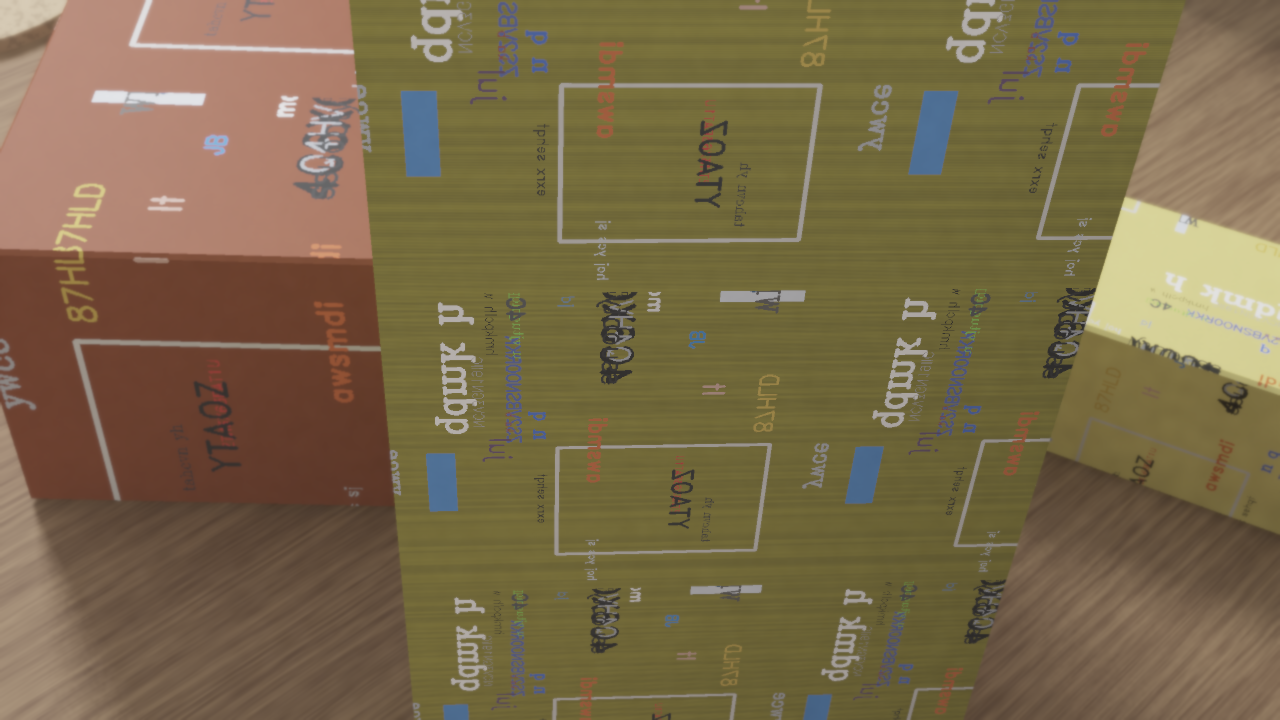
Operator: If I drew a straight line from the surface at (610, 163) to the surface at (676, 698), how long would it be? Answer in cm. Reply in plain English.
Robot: My estimate is 10 centimeters.
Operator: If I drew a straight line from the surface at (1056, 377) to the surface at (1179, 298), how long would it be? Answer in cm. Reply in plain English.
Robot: My estimate is 13 centimeters.
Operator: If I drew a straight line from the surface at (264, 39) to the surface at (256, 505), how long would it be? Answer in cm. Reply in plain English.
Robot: My estimate is 9 centimeters.
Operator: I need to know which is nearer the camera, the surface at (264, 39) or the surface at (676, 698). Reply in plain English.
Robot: The surface at (676, 698), I think.
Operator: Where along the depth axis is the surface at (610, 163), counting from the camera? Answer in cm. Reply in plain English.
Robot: 18 centimeters from the camera.
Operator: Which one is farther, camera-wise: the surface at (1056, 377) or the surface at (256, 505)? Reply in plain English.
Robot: It would be the surface at (256, 505).
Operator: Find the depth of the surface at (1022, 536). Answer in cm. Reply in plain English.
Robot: It's 33 centimeters away.
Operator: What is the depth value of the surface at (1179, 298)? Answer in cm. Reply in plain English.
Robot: 33 centimeters from the camera.
